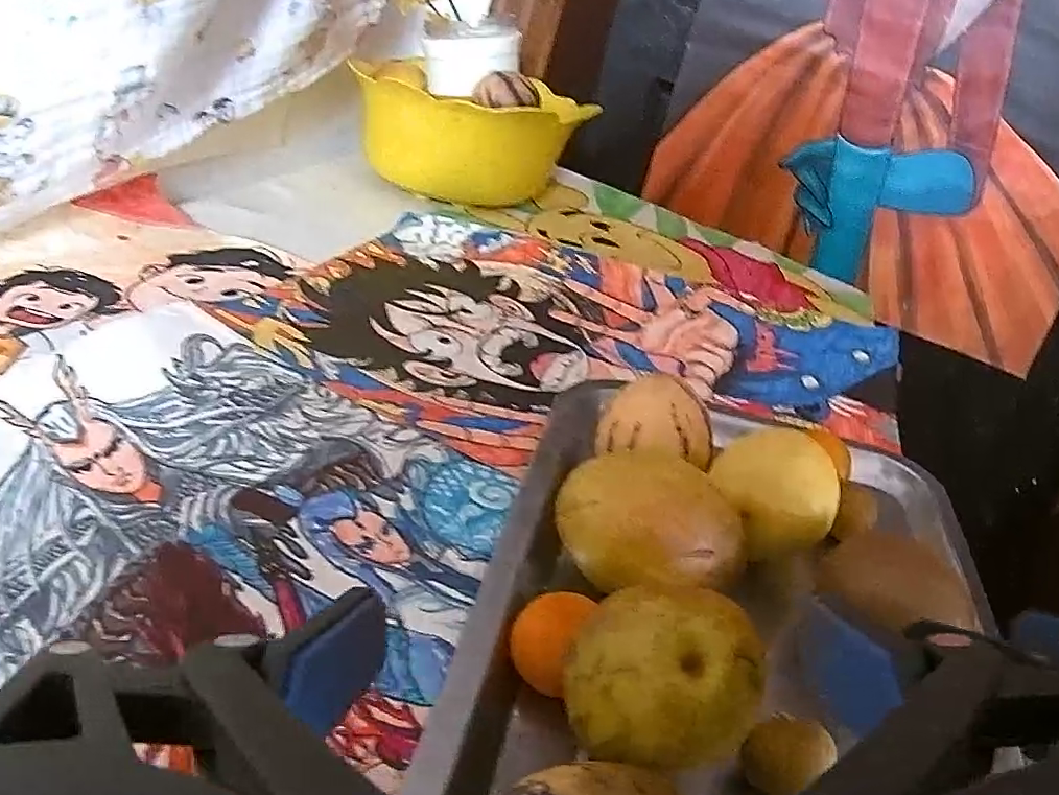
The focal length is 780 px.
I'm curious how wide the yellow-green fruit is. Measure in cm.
Approximately 4.8 centimeters.
